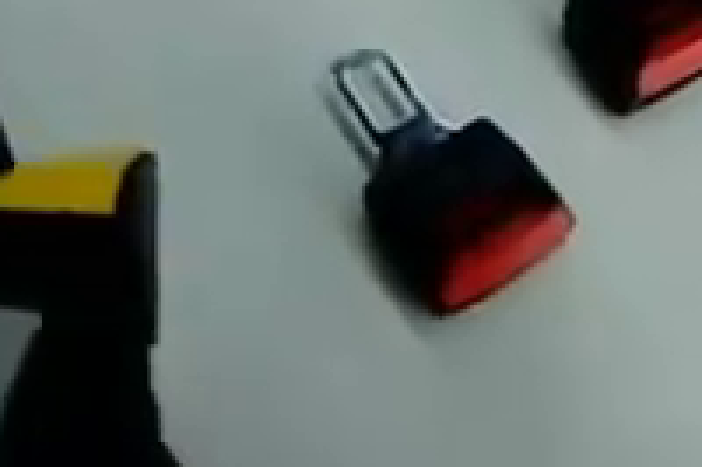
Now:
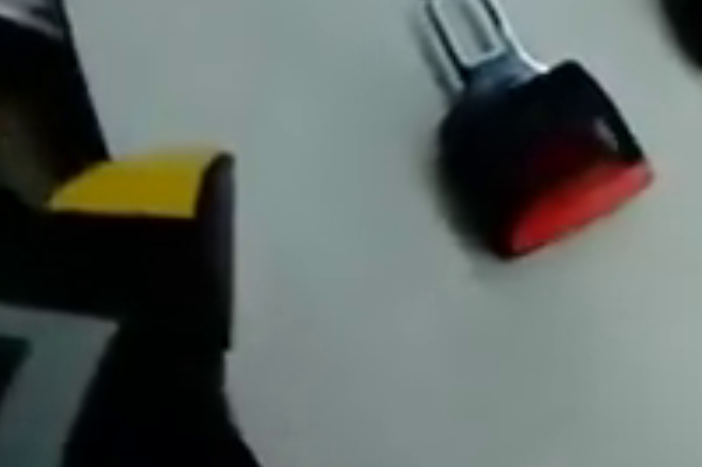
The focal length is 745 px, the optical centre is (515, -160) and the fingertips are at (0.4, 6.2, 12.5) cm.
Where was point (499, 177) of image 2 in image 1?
[424, 235]
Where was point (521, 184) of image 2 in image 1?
[445, 240]
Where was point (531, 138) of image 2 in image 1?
[450, 195]
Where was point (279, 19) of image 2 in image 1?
[197, 102]
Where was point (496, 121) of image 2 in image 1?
[416, 182]
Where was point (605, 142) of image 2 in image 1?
[523, 192]
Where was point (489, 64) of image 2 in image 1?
[403, 129]
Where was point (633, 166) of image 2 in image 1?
[553, 213]
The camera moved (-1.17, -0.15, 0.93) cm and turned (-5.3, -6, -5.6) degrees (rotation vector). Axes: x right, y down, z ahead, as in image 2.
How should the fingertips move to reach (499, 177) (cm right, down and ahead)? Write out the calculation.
Match in image 1: (424, 235)
Lens distortion: too large to triangulate
Estimated depth ≈ 18.5 cm
Right of the camera ≈ -0.4 cm
Down from the camera ≈ 9.0 cm
From the fingertips = (right, down, depth) - fingertips = (-0.4, 9.0, 18.5) - (0.4, 6.2, 12.5) = (-0.8, 2.8, 6.0) cm
Is that point where the fingertips would close? no
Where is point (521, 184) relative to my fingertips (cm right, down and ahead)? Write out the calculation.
Match in image 1: (445, 240)
Lens distortion: too large to triangulate
Estimated depth ≈ 18.3 cm
Right of the camera ≈ 0.2 cm
Down from the camera ≈ 9.1 cm
From the fingertips = (right, down, depth) - fingertips = (0.2, 9.1, 18.3) - (0.4, 6.2, 12.5) = (-0.2, 2.9, 5.8) cm
Is that point where the fingertips would close? no
